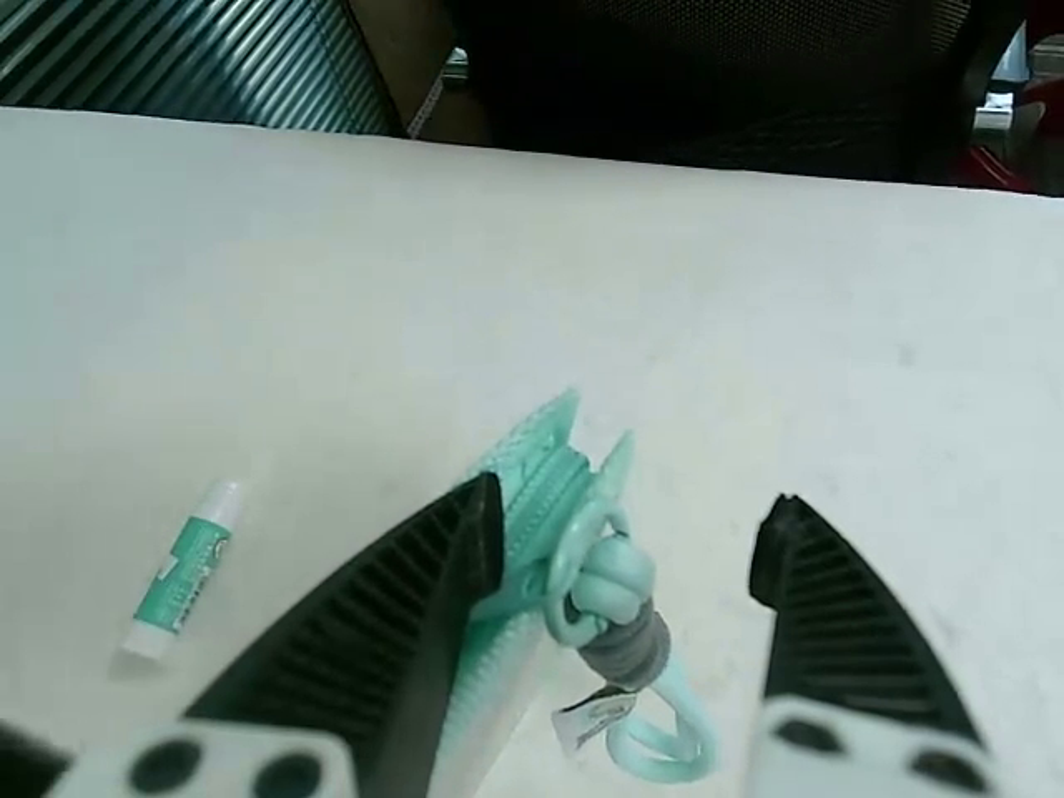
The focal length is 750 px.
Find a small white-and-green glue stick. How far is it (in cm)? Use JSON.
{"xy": [182, 566], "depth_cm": 30.2}
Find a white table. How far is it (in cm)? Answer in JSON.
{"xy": [248, 250], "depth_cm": 36.2}
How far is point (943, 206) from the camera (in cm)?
31.9
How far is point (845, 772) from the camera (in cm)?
7.6
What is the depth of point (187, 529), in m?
0.306
